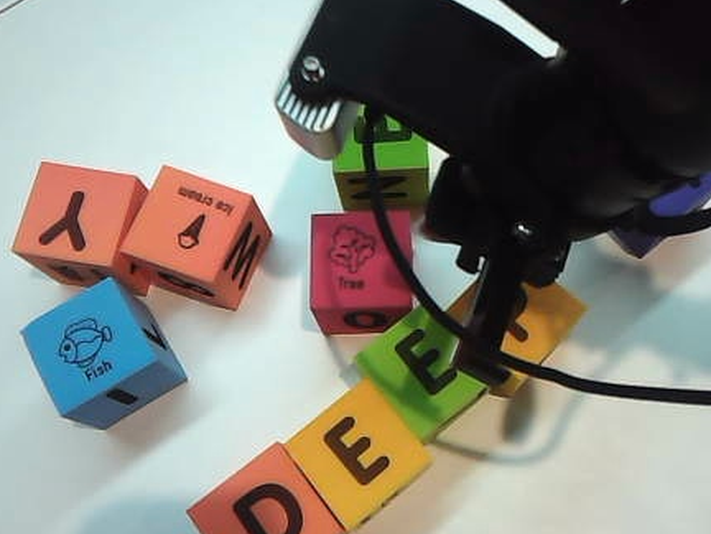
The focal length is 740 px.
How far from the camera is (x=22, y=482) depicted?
1.322 ft

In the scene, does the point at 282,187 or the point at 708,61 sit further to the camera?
the point at 282,187

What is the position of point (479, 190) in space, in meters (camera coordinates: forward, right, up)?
(0.264, 0.044, 0.027)

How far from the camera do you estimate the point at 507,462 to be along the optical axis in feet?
1.254

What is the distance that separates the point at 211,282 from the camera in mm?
378

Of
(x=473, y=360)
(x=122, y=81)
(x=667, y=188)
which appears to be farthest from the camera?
(x=122, y=81)

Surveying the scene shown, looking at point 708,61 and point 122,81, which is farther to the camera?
point 122,81

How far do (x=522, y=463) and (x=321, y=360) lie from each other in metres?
0.121

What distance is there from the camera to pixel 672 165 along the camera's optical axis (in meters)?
0.207

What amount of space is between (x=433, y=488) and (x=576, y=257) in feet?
0.497

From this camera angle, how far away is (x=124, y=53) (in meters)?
0.486

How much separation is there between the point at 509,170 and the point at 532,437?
188 mm

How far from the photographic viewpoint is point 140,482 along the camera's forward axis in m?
0.397

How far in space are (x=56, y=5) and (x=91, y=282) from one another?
197mm

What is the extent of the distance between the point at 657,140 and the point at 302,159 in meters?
0.278

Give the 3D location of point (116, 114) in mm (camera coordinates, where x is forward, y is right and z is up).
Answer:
(472, -143, 91)

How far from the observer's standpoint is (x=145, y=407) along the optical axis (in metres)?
0.410

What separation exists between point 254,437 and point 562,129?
0.807 ft

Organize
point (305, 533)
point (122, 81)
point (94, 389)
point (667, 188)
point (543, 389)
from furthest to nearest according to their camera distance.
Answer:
point (122, 81)
point (543, 389)
point (94, 389)
point (305, 533)
point (667, 188)

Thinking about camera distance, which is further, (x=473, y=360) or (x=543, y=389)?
(x=543, y=389)

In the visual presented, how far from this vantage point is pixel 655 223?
27.5 cm

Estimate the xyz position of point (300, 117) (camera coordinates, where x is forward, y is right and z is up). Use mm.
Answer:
(257, -18, 50)

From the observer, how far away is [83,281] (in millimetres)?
423
